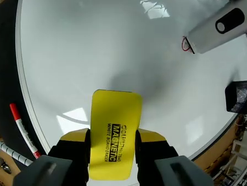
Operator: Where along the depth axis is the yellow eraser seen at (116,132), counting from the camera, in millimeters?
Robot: approximately 99 millimeters
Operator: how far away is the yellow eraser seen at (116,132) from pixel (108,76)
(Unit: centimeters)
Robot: approximately 10.7 centimeters
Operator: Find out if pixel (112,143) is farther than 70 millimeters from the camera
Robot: yes
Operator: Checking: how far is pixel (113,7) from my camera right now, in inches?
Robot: approximately 7.0 inches
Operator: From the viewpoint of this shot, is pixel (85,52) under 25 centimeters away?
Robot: yes
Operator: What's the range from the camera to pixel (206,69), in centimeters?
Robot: approximately 21.4 centimeters
